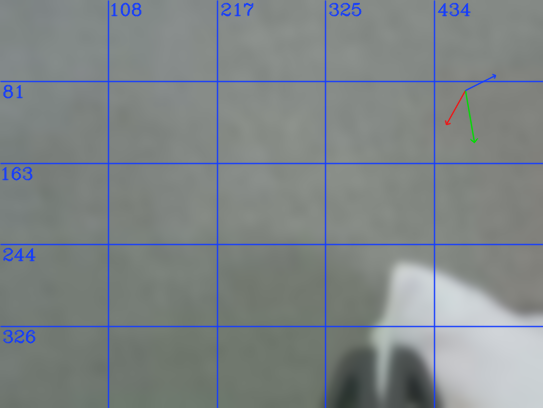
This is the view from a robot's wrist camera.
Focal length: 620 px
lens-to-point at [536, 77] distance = 7.7 inches.
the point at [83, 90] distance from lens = 7.8 inches.
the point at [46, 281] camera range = 7.0 inches.
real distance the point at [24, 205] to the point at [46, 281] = 0.9 inches.
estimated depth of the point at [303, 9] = 8.2 inches.
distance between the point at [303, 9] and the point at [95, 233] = 3.8 inches.
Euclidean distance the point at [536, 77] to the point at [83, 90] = 5.5 inches.
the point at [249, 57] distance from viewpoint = 7.9 inches.
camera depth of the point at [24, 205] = 7.3 inches.
